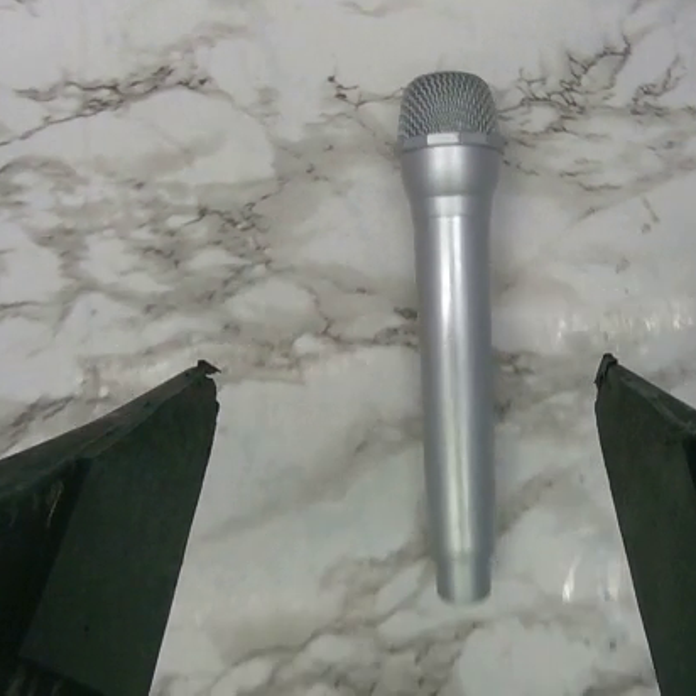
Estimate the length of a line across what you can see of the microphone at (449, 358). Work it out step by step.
Actual size ≈ 23.4 cm
Edges: (449, 71), (449, 600)
Size in the image = 600 - 71 = 529 px
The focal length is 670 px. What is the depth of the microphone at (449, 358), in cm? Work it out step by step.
Distance from the camera = focal length × actual size / size in the image = 670 × 23.4 / 529 = 29.6 cm
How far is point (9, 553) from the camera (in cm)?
7.6
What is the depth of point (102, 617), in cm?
9.7
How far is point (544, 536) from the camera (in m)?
0.32
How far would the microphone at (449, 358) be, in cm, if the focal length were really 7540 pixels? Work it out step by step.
Distance from the camera = focal length × actual size / size in the image = 7540 × 23.4 / 529 = 333.5 cm
